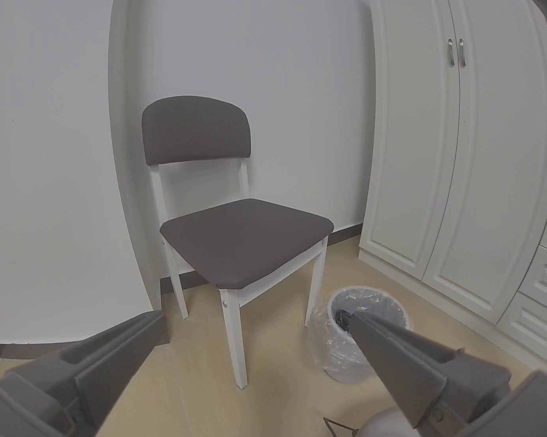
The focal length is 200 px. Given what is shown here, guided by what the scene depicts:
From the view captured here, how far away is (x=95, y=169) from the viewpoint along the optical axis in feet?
1.19

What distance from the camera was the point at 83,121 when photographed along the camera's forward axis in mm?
312

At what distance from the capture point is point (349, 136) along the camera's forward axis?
44.29 inches

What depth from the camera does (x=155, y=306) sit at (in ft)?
1.94

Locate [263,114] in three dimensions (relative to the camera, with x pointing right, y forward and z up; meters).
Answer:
(-0.040, 0.821, 0.449)

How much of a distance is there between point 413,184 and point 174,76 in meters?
1.06

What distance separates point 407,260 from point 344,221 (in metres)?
0.53

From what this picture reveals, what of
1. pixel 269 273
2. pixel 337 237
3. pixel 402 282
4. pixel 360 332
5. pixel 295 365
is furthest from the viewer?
pixel 337 237

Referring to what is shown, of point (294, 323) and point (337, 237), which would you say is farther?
point (337, 237)

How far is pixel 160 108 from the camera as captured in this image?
1.558ft

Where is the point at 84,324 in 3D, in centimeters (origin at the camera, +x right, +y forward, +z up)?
(-58.9, 43.6, -34.2)

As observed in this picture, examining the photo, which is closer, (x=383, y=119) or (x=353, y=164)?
(x=383, y=119)

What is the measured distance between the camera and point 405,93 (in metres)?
0.71

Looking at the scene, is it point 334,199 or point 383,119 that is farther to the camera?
point 334,199

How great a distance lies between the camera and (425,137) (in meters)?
0.70

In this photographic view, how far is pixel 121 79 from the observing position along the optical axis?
1.508 ft

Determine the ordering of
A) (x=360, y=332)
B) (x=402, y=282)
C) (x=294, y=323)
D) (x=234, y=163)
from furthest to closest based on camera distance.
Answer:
1. (x=402, y=282)
2. (x=234, y=163)
3. (x=294, y=323)
4. (x=360, y=332)

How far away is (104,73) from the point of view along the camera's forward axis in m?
0.30

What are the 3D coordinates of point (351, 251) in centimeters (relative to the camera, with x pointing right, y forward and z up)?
(50.4, 126.9, -21.0)

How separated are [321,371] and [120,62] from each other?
1154 mm

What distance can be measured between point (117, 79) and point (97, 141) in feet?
0.74

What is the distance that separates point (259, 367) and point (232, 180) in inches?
28.12

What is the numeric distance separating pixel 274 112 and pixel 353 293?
782 millimetres
